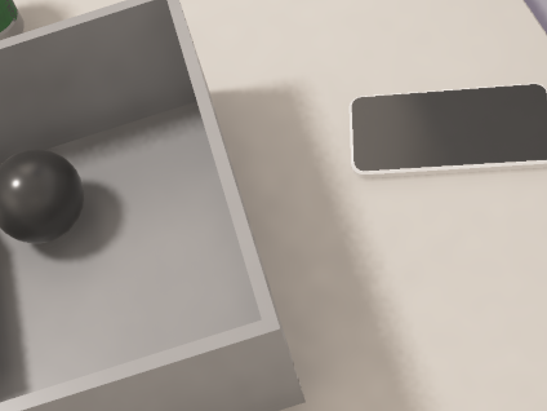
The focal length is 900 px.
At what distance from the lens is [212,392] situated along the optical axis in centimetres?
51.3

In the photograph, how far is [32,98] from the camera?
642 millimetres

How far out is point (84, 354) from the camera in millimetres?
602

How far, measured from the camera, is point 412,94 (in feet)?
2.178

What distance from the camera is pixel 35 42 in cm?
59.7

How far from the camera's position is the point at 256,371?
0.505 metres

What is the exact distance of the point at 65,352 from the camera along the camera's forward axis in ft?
1.986

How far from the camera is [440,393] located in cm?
56.0

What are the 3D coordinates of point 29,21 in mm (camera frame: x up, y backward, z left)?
(160, -770, 213)

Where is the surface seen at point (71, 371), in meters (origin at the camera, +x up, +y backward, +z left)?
(-0.110, -0.598, 0.134)

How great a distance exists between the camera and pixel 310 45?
28.00 inches
